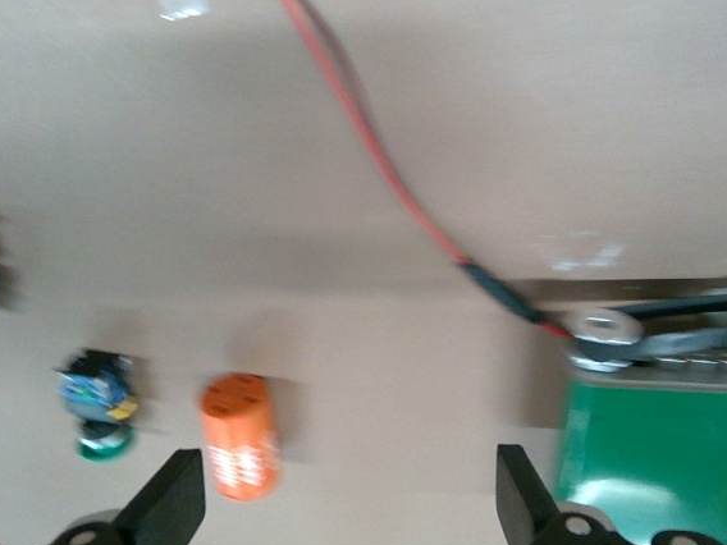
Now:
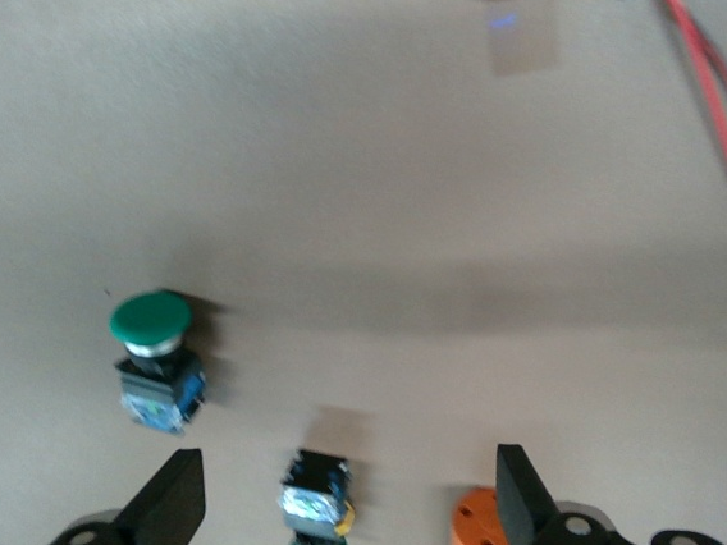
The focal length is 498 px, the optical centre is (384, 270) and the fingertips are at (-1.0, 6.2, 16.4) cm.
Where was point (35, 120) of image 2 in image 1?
out of view
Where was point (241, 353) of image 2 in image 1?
[20, 260]
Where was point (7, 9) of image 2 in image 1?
out of view
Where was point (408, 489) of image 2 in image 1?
[182, 381]
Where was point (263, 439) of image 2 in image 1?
[49, 340]
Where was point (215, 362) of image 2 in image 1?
out of view
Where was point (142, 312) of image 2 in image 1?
out of view
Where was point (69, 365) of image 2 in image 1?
out of view
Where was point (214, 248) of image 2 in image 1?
out of view
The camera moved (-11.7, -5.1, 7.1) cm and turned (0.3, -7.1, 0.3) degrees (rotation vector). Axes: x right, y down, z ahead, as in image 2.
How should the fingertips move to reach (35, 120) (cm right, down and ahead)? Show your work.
Match in image 1: out of view, so can't triangulate
Depth by eye ≈ 23.5 cm
Right of the camera ≈ -16.7 cm
Down from the camera ≈ -7.2 cm
From the fingertips = (right, down, depth) − fingertips = (-16.7, -7.2, 23.5) − (-1.0, 6.2, 16.4) = (-15.7, -13.4, 7.1) cm
Between the fingers? no
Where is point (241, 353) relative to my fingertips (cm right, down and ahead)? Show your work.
Match in image 1: (20, 260)
Lens distortion: small
With the camera's turn undone = (20, 260) rotated by (-0.3, 7.1, -0.3) degrees = (107, 265)
Shift in x = 107 − 241 = -134 px
Pixels from centre = 107 − 384 = -277 px
Depth = (focal length × move right − pixels from centre × move ahead) ÷ shift = (498 × (-11.7) − (-277) × 7.1) ÷ (-134) = (-5826.6 − (-1966.7)) ÷ (-134) = -3859.9 ÷ (-134) = 28.8 cm
Right of the camera = (x − centre x) × depth ÷ focal length = (241 − 384) × 28.8 ÷ 498 = -8.3 cm
Down from the camera = (y − centre y) × depth ÷ focal length = (353 − 270) × 28.8 ÷ 498 = 4.8 cm
From the fingertips = (right, down, depth) − fingertips = (-8.3, 4.8, 28.8) − (-1.0, 6.2, 16.4) = (-7.3, -1.4, 12.4) cm
Between the fingers? no
